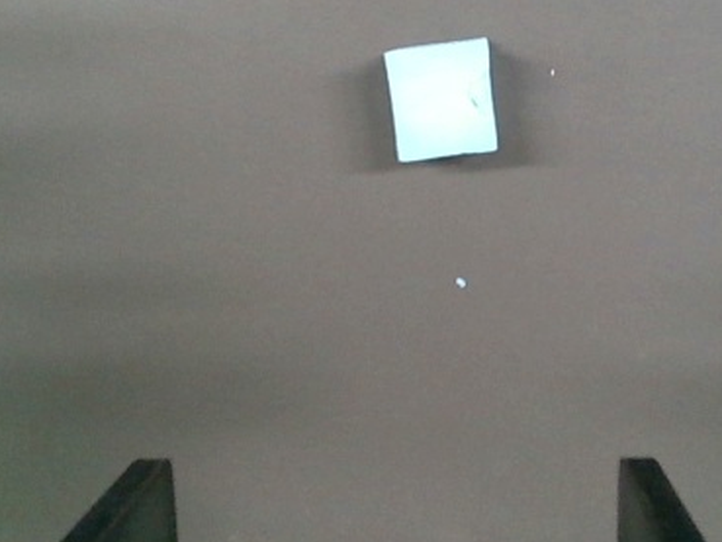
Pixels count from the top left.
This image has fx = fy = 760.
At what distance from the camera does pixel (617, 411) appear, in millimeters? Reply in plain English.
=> Roughly 520 mm from the viewpoint.
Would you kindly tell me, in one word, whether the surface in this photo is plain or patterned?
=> Plain
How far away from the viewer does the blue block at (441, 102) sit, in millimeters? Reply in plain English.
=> 413 mm from the camera.
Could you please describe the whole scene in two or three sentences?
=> A pale blue, square-faced block sits on a plain greyish-brown surface, toward the top of the view and a little right of centre. A couple of tiny white specks lie on the surface nearby. Two dark gripper fingers show at the bottom left and bottom right of the photo.
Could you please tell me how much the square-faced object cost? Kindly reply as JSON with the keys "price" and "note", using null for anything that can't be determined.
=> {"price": null, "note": "The price can't be told from the photo."}
